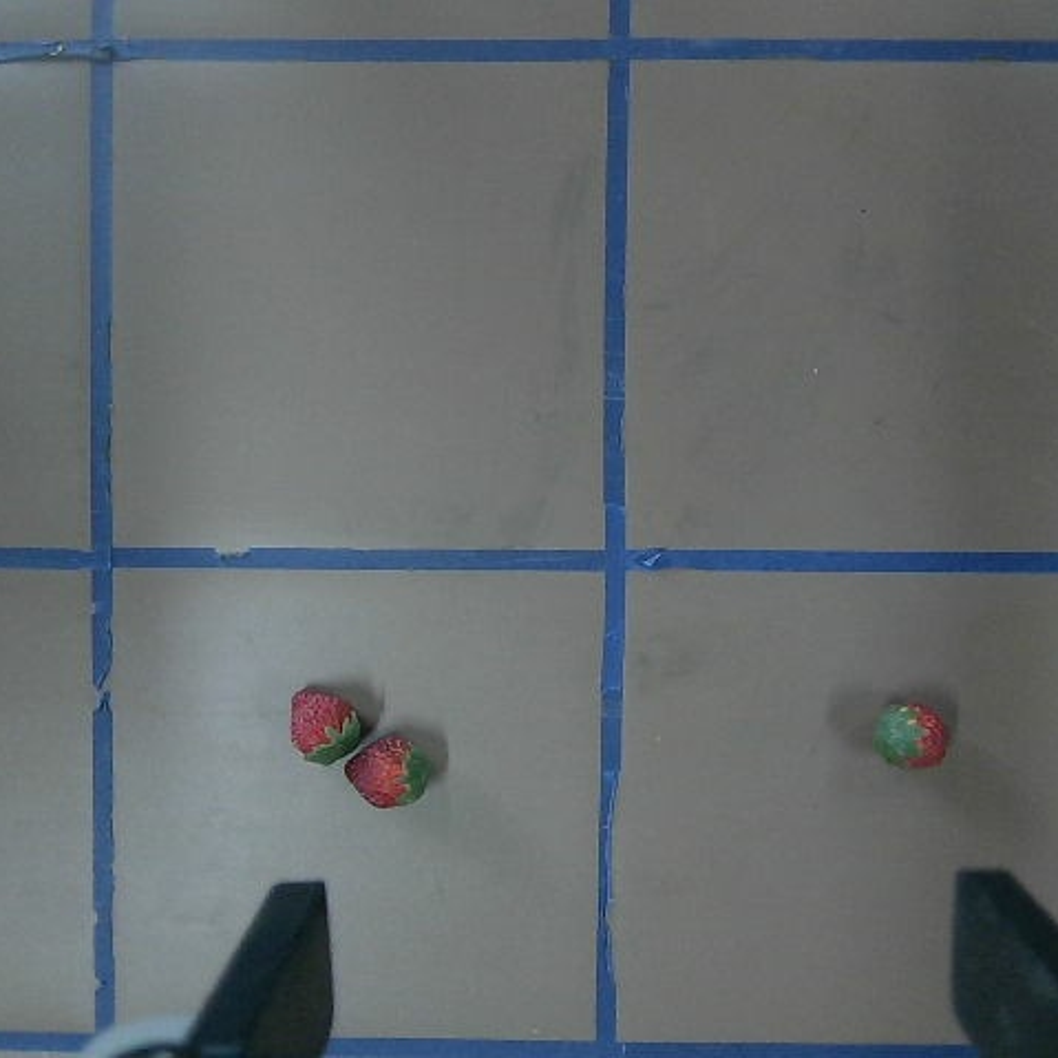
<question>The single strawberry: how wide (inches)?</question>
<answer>1.3 inches</answer>
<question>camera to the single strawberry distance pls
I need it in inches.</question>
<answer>18.2 inches</answer>
